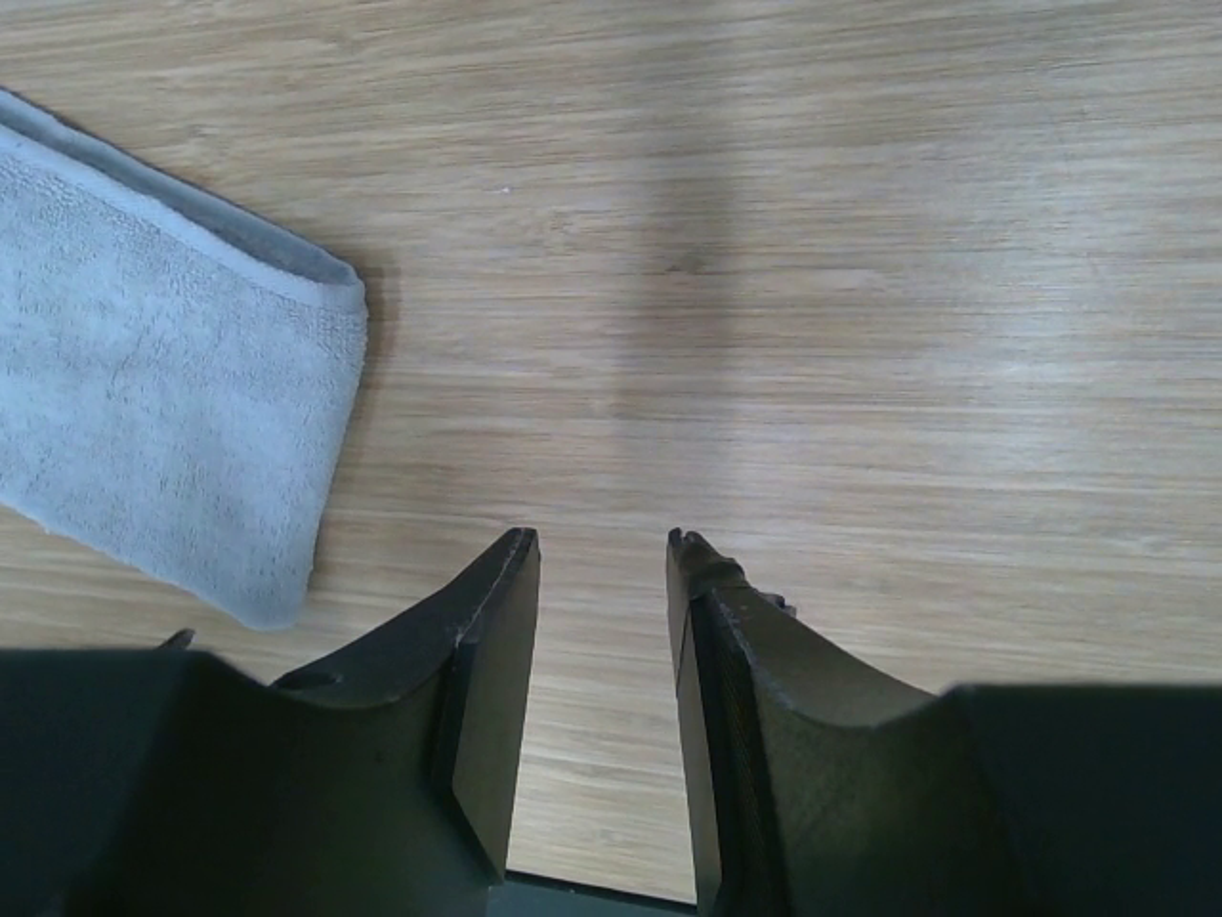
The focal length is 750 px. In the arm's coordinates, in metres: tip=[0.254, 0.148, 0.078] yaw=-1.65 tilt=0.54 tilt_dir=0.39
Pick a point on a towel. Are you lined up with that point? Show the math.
Towel: pixel (184, 339)
Where the gripper would land: (667, 432)
Offset right in the picture ~ -0.145 m
Offset up in the picture ~ 0.020 m
Picture right, in the arm's axes = (cos(yaw), sin(yaw)) = (cos(-1.65), sin(-1.65)) = (-0.079, -0.997)
Picture up, in the arm's axes = (-sin(yaw), cos(yaw)) = (0.997, -0.079)
Move = offset right * picture right + offset up * picture up = -0.145 * (-0.079, -0.997) + 0.020 * (0.997, -0.079) = (0.031, 0.143) m
Goal = tip + move = (0.254, 0.148) + (0.031, 0.143) = (0.285, 0.291) m
Length of the move = sqrt(0.031**2 + 0.143**2) = 0.146 m
Lined up (within 0.02 m)? 0.146 >= 0.02, so no
